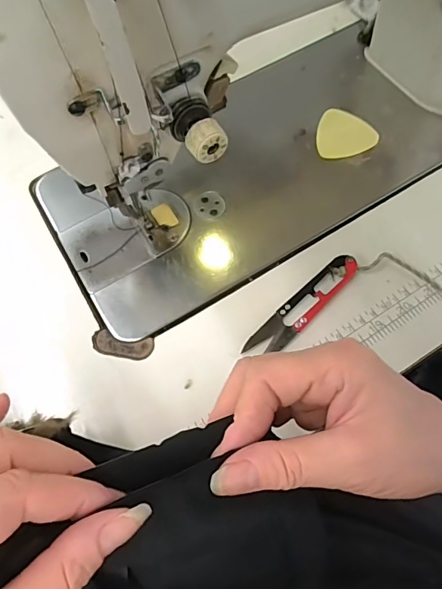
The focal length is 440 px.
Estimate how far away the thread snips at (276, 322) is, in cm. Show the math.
Opposite edges: (243, 354), (343, 255)
Real span: about 10.1 cm
Span in pixels = sqrt((343 - 243)^2 + (354 - 255)^2) = 141 px
Distance from the camera = focal length * real span / span in pixels = 440 * 10.1 / 141 = 31.5 cm
